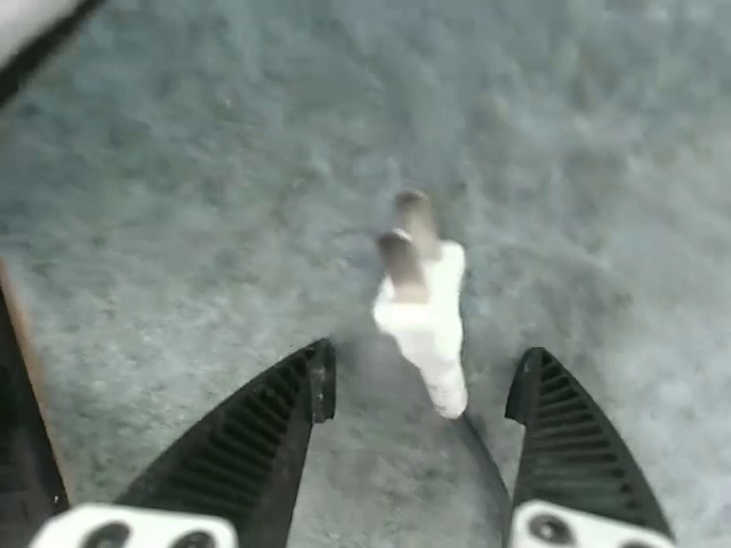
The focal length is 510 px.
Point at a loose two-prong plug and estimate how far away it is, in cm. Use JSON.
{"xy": [419, 304], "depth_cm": 10.1}
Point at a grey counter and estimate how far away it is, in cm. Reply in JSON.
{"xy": [173, 172], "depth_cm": 10.2}
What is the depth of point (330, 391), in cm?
11.8
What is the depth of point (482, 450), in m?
0.133
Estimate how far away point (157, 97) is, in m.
0.096
